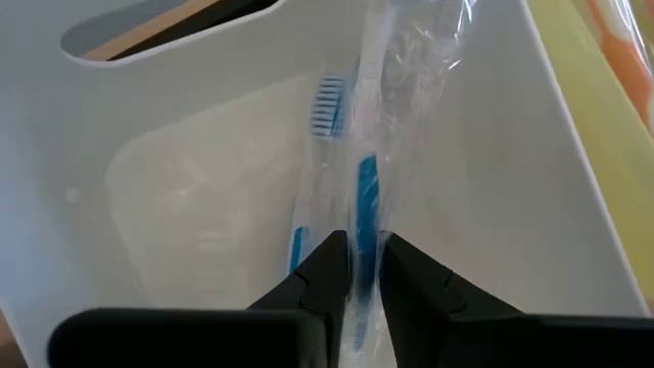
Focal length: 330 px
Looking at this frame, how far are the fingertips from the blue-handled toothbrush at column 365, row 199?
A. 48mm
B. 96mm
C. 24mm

C

